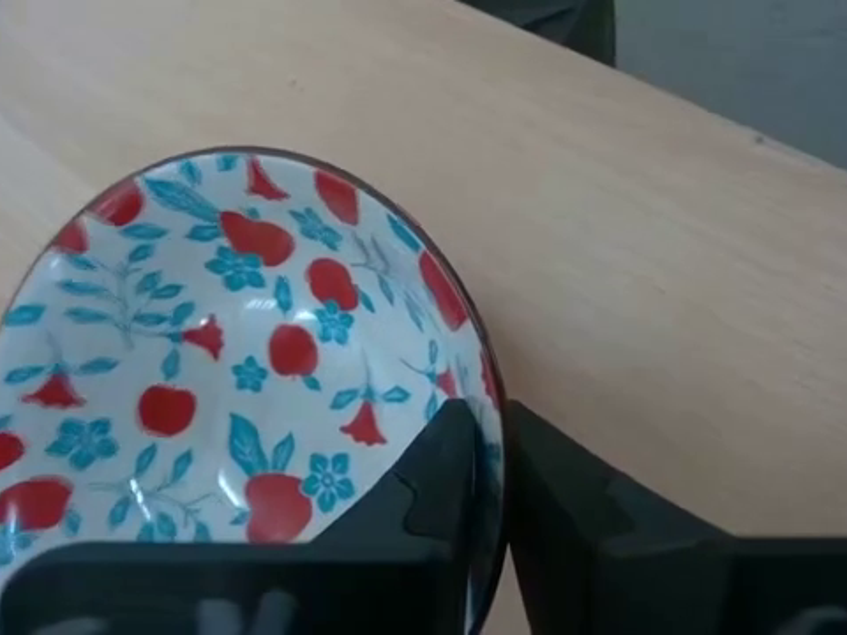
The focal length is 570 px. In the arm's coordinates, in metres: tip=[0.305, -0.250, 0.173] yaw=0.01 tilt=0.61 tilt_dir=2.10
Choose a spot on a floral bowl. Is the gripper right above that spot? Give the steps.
Floral bowl: pixel (214, 406)
Spot straight below the gripper: (515, 416)
Offset right in the picture ≈ -0.068 m
Offset up in the picture ≈ 0.003 m
Picture right, in the arm's axes = (cos(yaw), sin(yaw)) = (cos(0.01), sin(0.01)) = (1.000, 0.010)
Picture up, in the arm's axes = (-sin(yaw), cos(yaw)) = (-0.010, 1.000)
Move = offset right × picture right + offset up × picture up = -0.068 × (1.000, 0.010) + 0.003 × (-0.010, 1.000) = (-0.068, 0.002) m
Goal = tip + move = (0.305, -0.250) + (-0.068, 0.002) = (0.237, -0.248) m
Length of the move = √((-0.068)² + 0.002²) = 0.068 m
Lined up (within 0.02 m)? 0.068 ≥ 0.02, so no
